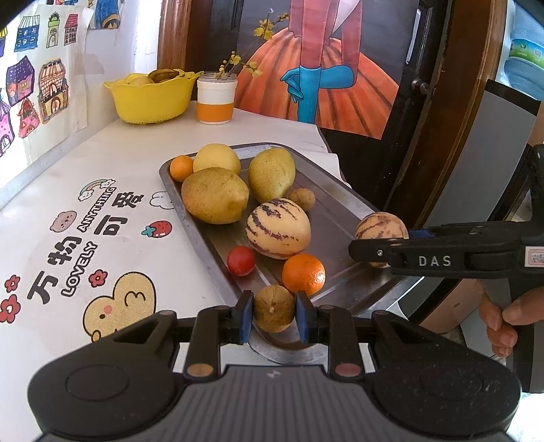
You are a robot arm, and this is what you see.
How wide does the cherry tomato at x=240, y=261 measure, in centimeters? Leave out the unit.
2.3
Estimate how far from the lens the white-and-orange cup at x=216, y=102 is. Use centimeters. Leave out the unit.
44.0
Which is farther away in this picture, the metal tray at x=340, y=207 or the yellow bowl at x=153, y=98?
yellow bowl
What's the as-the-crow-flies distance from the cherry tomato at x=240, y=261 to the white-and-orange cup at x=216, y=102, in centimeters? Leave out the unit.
38.6
